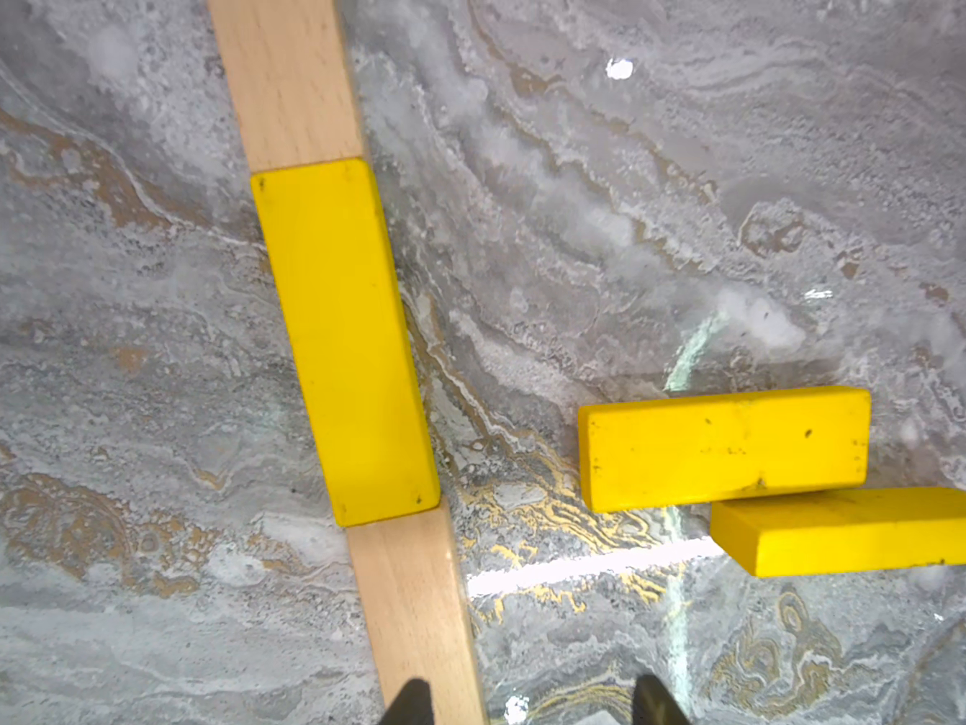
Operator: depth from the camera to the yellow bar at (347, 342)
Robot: It's roughly 13.2 centimeters from the lens.
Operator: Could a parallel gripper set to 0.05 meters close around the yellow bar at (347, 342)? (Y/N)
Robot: Y
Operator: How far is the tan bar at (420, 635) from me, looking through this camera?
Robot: Depth: 14.9 centimeters.
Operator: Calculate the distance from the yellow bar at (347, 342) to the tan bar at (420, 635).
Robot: I get 8.5 centimeters.
